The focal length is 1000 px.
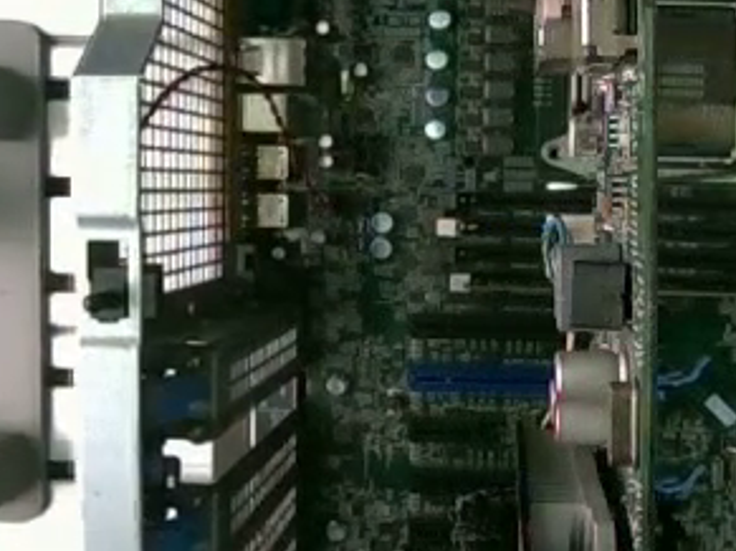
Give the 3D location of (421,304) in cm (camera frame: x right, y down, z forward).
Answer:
(2.1, 1.1, 38.9)

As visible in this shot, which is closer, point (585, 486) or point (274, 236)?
point (585, 486)

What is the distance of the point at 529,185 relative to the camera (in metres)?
0.376

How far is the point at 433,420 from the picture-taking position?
39.2cm

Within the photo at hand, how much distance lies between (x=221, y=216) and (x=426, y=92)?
3.47 inches

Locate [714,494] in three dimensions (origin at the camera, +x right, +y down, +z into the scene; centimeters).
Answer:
(13.5, 8.6, 37.5)

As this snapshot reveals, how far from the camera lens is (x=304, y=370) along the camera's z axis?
39.9 centimetres

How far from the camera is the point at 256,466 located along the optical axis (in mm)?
339

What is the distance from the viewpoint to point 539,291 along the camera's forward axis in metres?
0.376

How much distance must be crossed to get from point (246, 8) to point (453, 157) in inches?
3.68

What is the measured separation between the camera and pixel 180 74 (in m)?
0.316

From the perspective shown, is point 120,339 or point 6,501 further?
point 6,501

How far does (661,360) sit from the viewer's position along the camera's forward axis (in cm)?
37.5

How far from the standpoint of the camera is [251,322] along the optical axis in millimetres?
335

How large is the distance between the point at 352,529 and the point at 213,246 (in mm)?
131

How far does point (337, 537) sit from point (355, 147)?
0.153 metres

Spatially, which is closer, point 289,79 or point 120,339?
point 120,339
